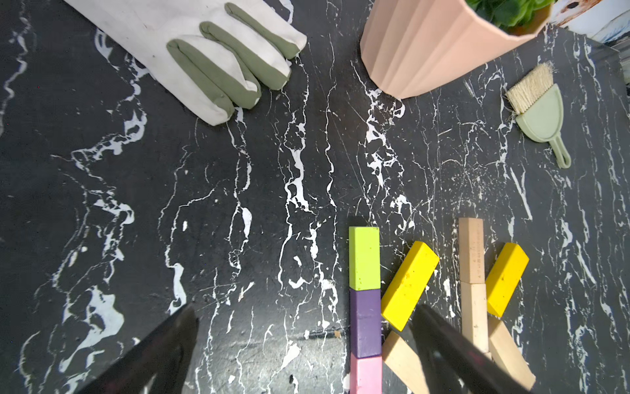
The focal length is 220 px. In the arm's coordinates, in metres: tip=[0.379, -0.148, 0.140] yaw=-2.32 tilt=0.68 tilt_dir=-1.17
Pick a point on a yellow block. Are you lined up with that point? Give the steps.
Yellow block: pixel (410, 281)
Where the gripper would land, going straight down: (268, 266)
Gap right in the picture ≈ 0.154 m
Gap up in the picture ≈ -0.020 m
Picture right, in the arm's axes = (cos(yaw), sin(yaw)) = (cos(-2.32), sin(-2.32)) = (-0.681, -0.732)
Picture up, in the arm's axes = (-sin(yaw), cos(yaw)) = (0.732, -0.681)
Move = gap right × picture right + gap up × picture up = 0.154 × (-0.681, -0.732) + (-0.020) × (0.732, -0.681) = (-0.120, -0.099) m
New position = tip + move = (0.379, -0.148) + (-0.120, -0.099) = (0.259, -0.247) m
Distance to move = √((-0.120)² + (-0.099)²) = 0.156 m
Lined up (within 0.02 m)? 0.156 ≥ 0.02, so no
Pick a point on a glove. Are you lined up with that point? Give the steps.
Glove: pixel (206, 45)
Where the gripper would land, going straight down: (268, 266)
Gap right in the picture ≈ -0.065 m
Gap up in the picture ≈ 0.198 m
Picture right, in the arm's axes = (cos(yaw), sin(yaw)) = (cos(-2.32), sin(-2.32)) = (-0.681, -0.732)
Picture up, in the arm's axes = (-sin(yaw), cos(yaw)) = (0.732, -0.681)
Move = gap right × picture right + gap up × picture up = -0.065 × (-0.681, -0.732) + 0.198 × (0.732, -0.681) = (0.189, -0.087) m
New position = tip + move = (0.379, -0.148) + (0.189, -0.087) = (0.568, -0.235) m
Distance to move = √(0.189² + (-0.087)²) = 0.208 m
Lined up (within 0.02 m)? 0.208 ≥ 0.02, so no
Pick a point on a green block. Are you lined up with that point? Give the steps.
Green block: pixel (364, 235)
Where the gripper would land, going straight down: (268, 266)
Gap right in the picture ≈ 0.098 m
Gap up in the picture ≈ 0.027 m
Picture right, in the arm's axes = (cos(yaw), sin(yaw)) = (cos(-2.32), sin(-2.32)) = (-0.681, -0.732)
Picture up, in the arm's axes = (-sin(yaw), cos(yaw)) = (0.732, -0.681)
Move = gap right × picture right + gap up × picture up = 0.098 × (-0.681, -0.732) + 0.027 × (0.732, -0.681) = (-0.047, -0.090) m
New position = tip + move = (0.379, -0.148) + (-0.047, -0.090) = (0.332, -0.238) m
Distance to move = √((-0.047)² + (-0.090)²) = 0.102 m
Lined up (within 0.02 m)? 0.102 ≥ 0.02, so no
